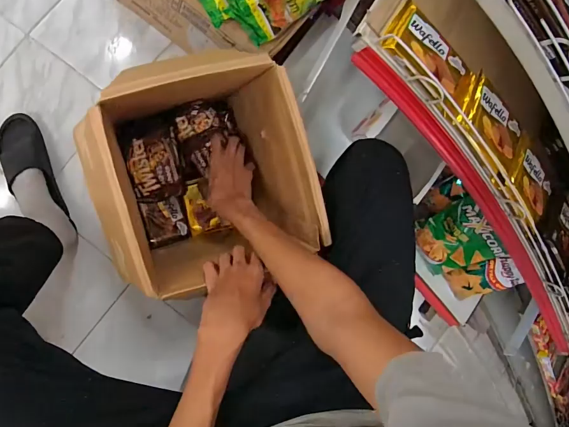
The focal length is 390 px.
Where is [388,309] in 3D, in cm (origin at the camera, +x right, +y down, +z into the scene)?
(15.8, 13.3, 55.2)

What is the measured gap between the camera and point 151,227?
31.83 inches

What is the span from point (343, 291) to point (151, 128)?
1.609ft

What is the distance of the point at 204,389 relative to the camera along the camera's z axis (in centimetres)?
40.0

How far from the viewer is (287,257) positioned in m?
0.49

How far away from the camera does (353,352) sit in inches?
14.47

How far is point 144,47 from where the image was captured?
2.799ft

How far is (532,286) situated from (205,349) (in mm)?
644

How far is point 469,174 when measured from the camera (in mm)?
544

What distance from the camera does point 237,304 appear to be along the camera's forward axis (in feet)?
1.51

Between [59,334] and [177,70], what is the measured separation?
72.1cm

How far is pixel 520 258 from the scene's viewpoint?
62.6 cm

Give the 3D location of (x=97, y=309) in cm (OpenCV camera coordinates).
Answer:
(-45.1, 23.3, 85.8)

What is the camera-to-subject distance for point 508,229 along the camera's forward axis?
0.59m

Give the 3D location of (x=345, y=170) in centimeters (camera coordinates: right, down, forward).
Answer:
(10.4, -7.1, 65.3)
